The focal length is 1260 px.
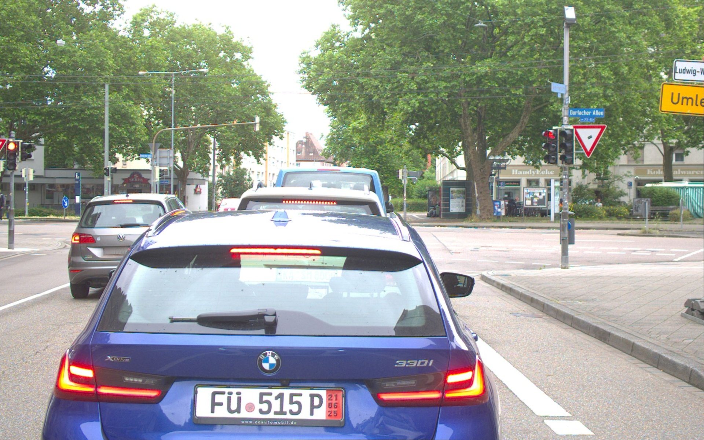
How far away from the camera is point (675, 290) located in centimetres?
1916

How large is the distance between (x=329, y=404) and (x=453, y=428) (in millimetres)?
445

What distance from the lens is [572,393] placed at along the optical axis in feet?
32.9

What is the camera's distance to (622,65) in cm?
6744

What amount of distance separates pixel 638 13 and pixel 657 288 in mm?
51130

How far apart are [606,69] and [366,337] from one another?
213 ft

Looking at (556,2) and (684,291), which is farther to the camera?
(556,2)

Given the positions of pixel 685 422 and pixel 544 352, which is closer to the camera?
pixel 685 422

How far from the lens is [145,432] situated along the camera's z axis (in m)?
4.34

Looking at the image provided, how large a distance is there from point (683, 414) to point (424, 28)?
6197cm

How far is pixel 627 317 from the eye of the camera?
15284mm

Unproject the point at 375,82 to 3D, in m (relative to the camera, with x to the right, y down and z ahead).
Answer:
(1.46, -7.38, 70.32)

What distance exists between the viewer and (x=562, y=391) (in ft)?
33.5

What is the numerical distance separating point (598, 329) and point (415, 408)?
1064 cm

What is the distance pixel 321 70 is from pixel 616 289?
5409 cm

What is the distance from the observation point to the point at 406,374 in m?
4.34

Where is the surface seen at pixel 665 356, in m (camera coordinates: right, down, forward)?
(3.00, 1.33, 11.94)

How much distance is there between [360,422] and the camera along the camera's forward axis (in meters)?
4.36

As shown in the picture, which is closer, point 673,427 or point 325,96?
point 673,427

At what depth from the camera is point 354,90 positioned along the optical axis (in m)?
74.0

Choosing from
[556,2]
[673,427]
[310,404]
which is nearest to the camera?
[310,404]

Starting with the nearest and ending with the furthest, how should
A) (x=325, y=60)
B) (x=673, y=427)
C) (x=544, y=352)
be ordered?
(x=673, y=427)
(x=544, y=352)
(x=325, y=60)

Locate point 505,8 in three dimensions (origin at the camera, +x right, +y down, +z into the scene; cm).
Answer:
(937, -1237, 7549)
